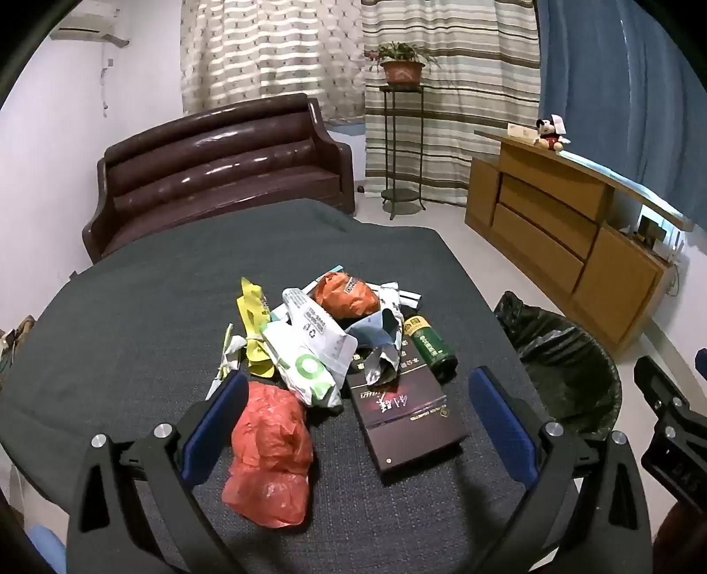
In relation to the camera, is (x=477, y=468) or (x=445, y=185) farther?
(x=445, y=185)

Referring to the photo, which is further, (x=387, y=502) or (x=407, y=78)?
(x=407, y=78)

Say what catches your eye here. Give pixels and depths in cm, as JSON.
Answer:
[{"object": "dark maroon carton", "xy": [407, 424], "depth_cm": 13.5}, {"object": "white printed mailer pouch", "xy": [321, 327], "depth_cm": 17.5}, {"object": "crumpled red plastic bag", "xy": [270, 459], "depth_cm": 11.1}, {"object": "table", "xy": [133, 309], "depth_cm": 25.6}, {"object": "orange wrapper", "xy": [347, 296], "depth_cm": 20.8}, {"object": "green cylindrical bottle", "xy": [431, 347], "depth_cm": 17.4}]

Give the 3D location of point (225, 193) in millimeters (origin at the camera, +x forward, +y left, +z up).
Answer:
(1529, 871, 684)

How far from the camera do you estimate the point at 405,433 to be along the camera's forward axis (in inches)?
5.18

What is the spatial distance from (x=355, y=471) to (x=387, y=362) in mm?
69

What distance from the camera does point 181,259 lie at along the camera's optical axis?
0.34 meters

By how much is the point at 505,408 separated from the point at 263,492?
0.12m

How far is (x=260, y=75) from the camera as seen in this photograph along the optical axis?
4.778ft

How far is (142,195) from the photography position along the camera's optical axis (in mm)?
1395

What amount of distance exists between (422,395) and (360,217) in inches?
71.26

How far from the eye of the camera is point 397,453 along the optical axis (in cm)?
12.3

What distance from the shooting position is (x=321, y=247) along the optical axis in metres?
0.34

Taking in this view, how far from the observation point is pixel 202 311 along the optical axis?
252 mm

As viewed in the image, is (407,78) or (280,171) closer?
(407,78)

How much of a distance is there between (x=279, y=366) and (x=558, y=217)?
48.68 inches

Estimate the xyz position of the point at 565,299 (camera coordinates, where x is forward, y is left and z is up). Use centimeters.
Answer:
(95.7, -93.5, -0.7)

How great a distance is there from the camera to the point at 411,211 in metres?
1.89
